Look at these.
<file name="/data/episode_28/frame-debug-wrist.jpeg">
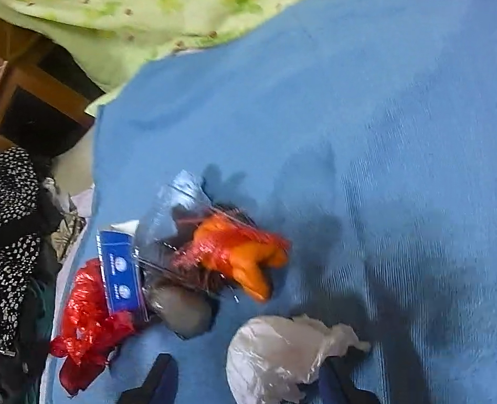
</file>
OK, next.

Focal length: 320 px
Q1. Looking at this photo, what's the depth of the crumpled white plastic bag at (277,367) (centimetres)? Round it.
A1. 13

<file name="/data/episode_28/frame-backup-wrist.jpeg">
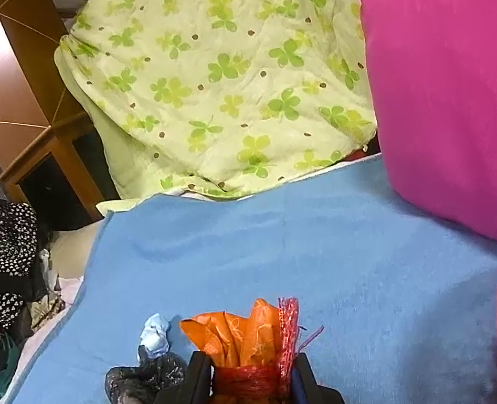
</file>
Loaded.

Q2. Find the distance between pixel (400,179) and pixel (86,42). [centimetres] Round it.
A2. 117

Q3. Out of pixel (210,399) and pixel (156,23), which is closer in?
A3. pixel (210,399)

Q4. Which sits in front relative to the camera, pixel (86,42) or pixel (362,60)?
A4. pixel (362,60)

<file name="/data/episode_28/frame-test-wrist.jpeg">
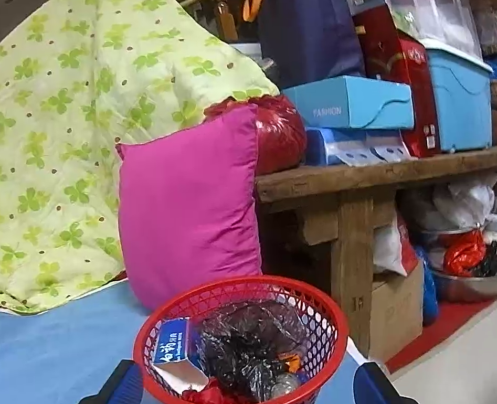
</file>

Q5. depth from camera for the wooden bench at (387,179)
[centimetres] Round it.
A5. 65

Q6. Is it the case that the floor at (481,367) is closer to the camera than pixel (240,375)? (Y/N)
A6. N

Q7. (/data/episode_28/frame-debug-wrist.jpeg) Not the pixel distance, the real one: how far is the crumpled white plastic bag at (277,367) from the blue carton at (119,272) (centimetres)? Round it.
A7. 17

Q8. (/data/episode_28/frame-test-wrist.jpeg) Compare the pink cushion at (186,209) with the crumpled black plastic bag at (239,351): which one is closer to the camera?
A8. crumpled black plastic bag

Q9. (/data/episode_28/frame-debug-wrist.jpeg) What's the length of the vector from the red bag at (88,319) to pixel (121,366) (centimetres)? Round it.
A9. 6

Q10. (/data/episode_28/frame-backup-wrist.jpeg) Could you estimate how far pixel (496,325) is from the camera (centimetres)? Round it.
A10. 21

